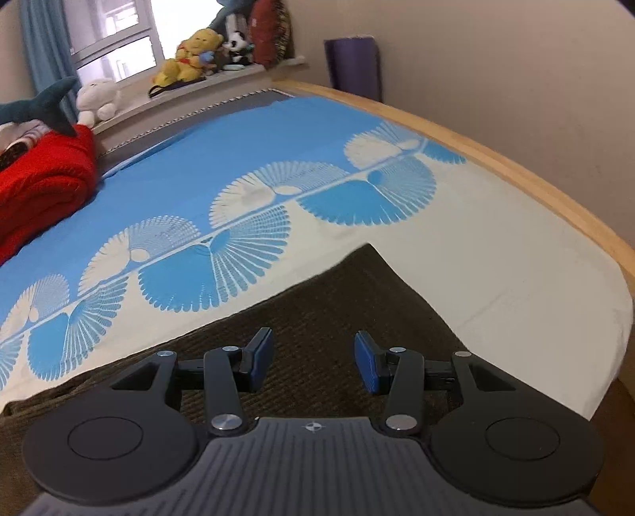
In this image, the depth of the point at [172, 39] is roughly 147 centimeters.
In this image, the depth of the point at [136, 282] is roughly 44 centimeters.
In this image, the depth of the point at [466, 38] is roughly 69 centimeters.
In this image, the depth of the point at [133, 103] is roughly 114 centimeters.
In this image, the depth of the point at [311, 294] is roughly 36 centimeters.
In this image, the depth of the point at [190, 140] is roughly 89 centimeters.
